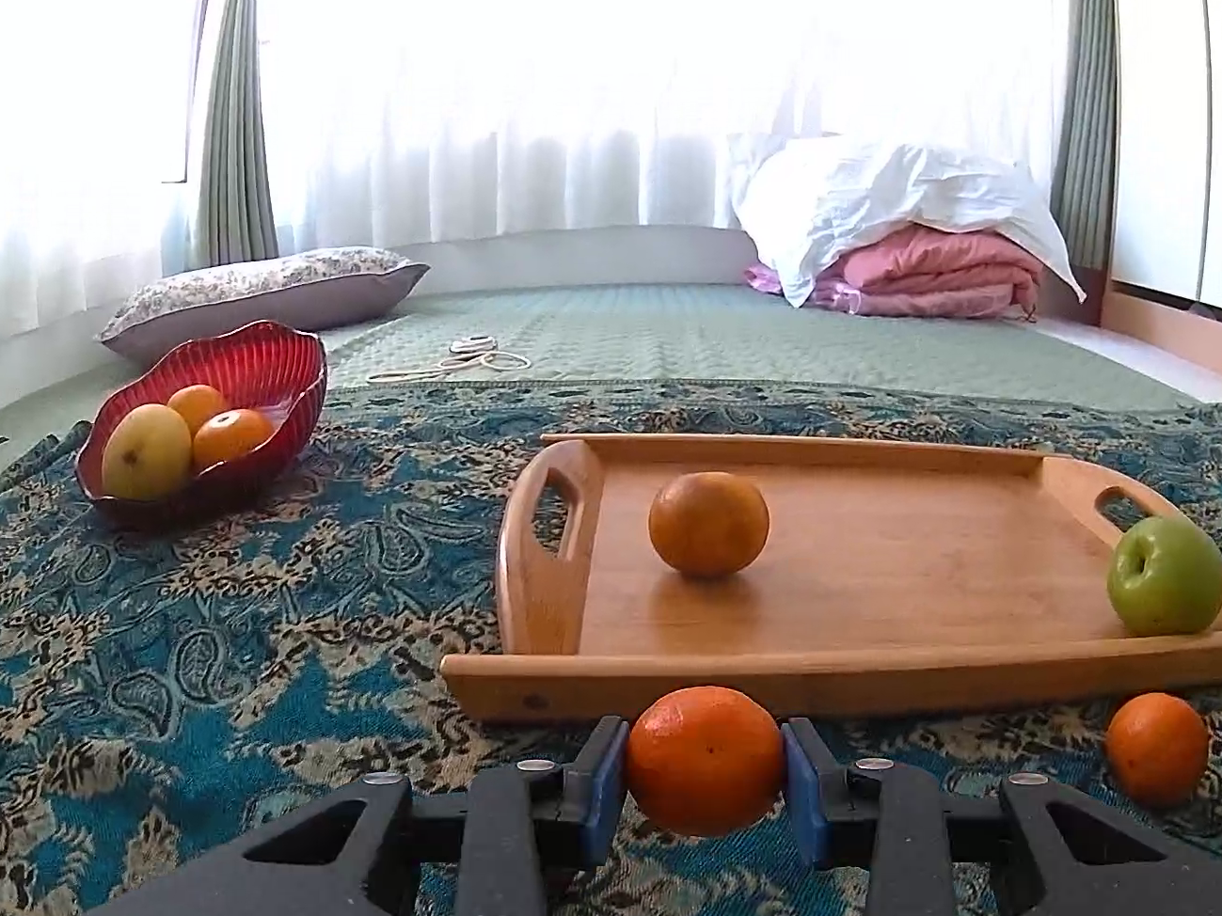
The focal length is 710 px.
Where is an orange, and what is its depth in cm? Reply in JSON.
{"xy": [705, 762], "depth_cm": 12.5}
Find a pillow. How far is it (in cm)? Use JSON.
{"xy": [825, 197], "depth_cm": 128.9}
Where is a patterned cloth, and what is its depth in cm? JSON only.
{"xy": [156, 699], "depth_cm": 22.1}
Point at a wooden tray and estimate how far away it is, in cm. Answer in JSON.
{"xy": [919, 576], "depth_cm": 32.9}
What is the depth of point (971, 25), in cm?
135.3
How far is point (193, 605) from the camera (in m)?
0.28
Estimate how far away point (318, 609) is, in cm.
28.8
